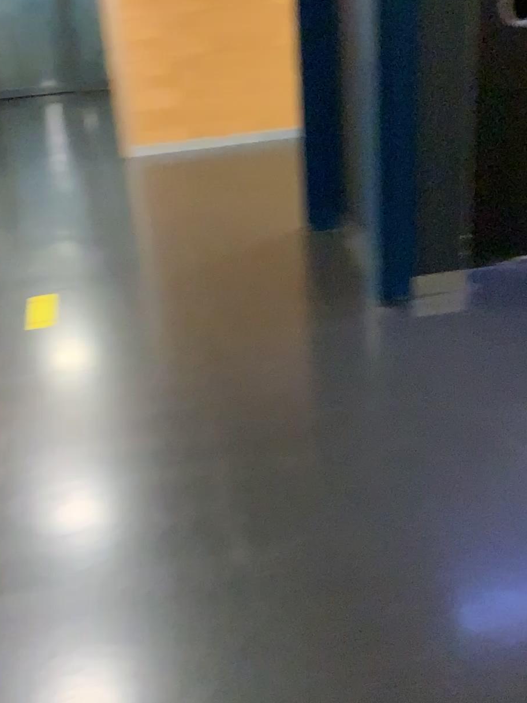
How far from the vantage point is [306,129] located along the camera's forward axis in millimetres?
4491

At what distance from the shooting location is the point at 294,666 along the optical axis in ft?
6.52

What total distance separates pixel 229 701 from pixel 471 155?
2.74 m

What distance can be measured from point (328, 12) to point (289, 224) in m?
1.16

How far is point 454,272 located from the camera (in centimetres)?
398

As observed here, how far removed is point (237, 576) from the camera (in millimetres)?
2276

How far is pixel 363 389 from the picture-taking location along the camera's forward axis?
3.12m

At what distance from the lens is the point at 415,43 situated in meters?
3.56

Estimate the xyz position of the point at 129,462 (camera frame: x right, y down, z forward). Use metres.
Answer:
(-0.41, 0.34, 2.79)

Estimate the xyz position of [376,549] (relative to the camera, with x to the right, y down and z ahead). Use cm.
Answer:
(29, 50, 234)

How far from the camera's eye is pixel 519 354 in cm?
328

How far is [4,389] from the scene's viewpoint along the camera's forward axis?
10.9 feet

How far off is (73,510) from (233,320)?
1.37 m

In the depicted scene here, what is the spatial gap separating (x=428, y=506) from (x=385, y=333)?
1147 millimetres

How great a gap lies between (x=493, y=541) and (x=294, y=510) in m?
0.53

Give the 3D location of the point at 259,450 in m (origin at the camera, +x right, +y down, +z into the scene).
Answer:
(-0.01, 0.30, 2.81)

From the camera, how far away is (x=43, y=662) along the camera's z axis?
2.04m
